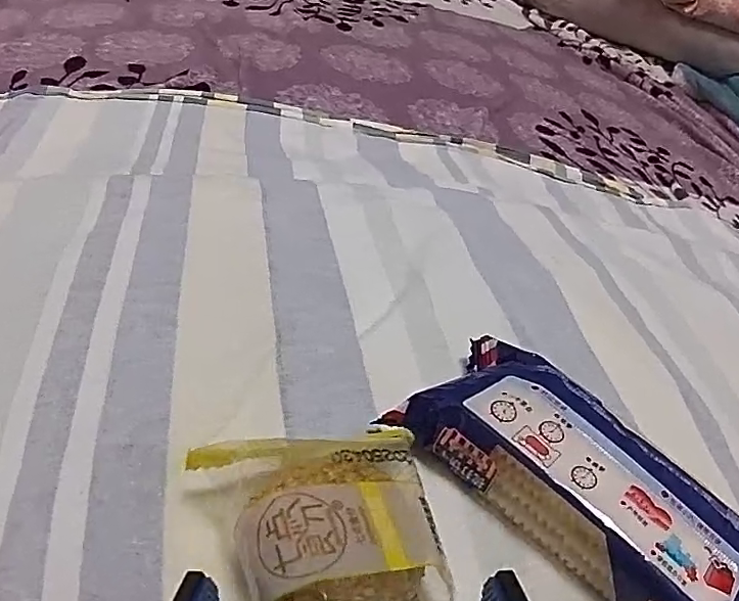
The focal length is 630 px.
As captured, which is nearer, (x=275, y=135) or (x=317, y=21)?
(x=275, y=135)

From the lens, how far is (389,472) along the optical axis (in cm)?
14.1

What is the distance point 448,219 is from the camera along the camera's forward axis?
0.290 m

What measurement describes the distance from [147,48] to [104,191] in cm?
37.1

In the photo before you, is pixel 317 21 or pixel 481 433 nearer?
pixel 481 433

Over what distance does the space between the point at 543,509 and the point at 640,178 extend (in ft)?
1.861

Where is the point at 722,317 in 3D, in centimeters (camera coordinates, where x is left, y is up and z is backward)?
(-18.3, -0.1, -29.2)

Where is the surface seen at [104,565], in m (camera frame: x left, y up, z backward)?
(0.058, -0.056, -0.120)

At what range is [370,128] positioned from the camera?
0.496 metres

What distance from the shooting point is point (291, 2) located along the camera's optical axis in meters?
0.757

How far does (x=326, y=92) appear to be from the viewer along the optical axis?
1.803ft

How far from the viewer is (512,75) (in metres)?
0.751

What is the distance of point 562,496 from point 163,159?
327 mm

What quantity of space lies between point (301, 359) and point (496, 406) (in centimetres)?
6.2

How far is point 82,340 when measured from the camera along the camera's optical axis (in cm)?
17.7

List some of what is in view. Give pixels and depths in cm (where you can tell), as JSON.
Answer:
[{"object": "long dark blue cracker pack", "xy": [598, 517], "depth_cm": 13.7}, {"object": "small yellow-trimmed clear packet", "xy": [332, 568]}, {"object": "purple floral cover", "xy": [148, 37], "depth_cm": 57.8}]

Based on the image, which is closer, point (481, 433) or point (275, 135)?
point (481, 433)

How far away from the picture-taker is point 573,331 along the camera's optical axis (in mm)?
235
